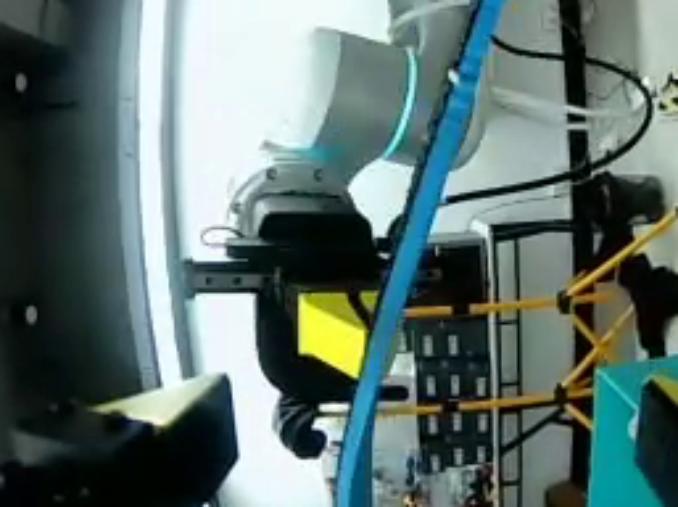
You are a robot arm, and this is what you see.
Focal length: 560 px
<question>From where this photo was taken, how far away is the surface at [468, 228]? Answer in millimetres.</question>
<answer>3052 millimetres</answer>
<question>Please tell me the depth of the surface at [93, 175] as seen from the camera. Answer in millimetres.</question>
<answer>3019 millimetres</answer>
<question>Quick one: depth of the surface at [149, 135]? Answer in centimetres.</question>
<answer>291.8 centimetres</answer>
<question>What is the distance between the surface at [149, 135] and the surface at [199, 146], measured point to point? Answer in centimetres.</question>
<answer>36.9 centimetres</answer>
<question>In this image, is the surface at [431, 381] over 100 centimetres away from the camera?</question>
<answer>Yes</answer>
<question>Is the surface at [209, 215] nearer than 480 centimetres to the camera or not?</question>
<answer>Yes</answer>
